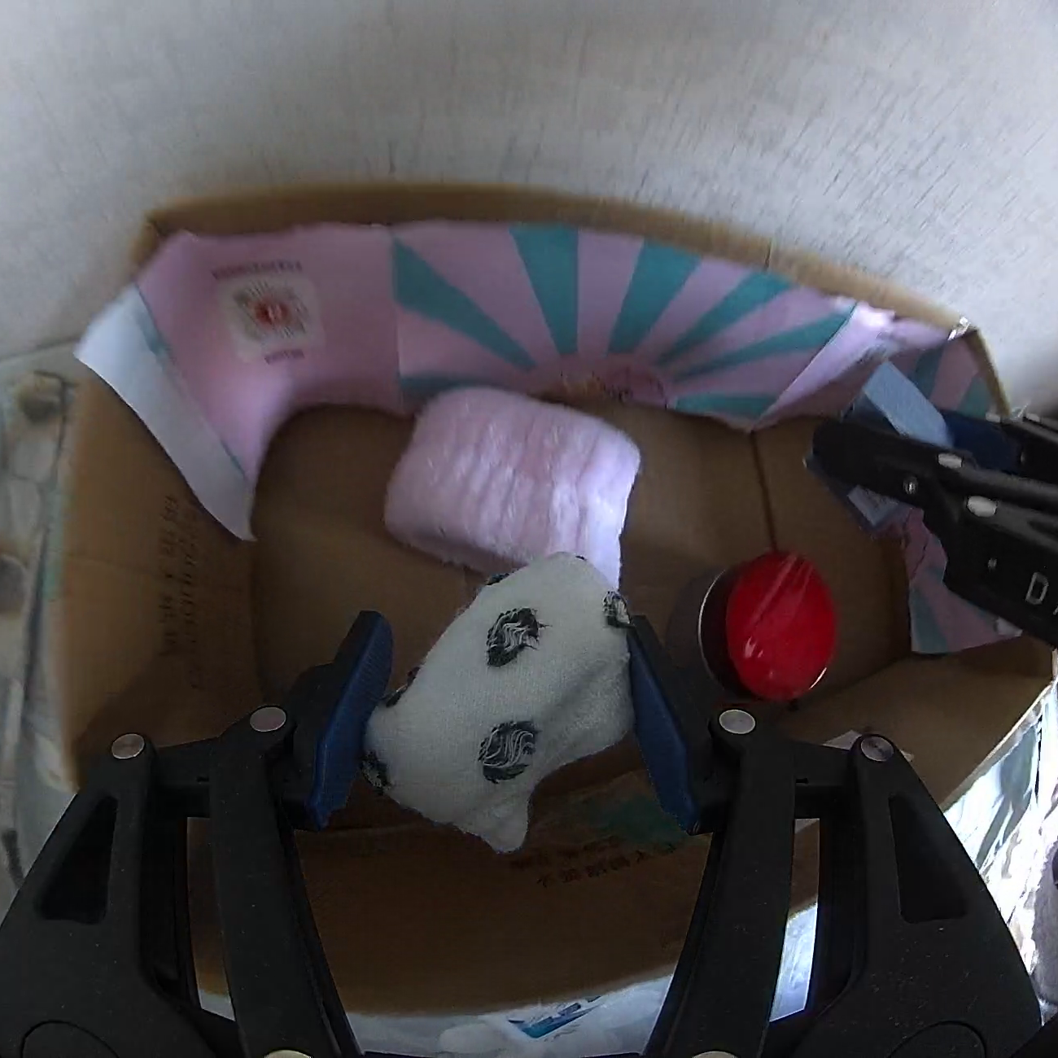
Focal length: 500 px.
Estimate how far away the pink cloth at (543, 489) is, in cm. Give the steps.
Actual size: about 7.4 cm
Endpoints: (399, 464), (625, 504)
Size in pixels = sqrt((625 - 399)^2 + (504 - 464)^2) = 230 px
Depth = focal length * actual size / size in pixels = 500 * 7.4 / 230 = 16.1 cm
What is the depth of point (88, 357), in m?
0.075
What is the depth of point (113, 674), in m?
0.080
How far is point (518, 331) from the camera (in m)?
0.144
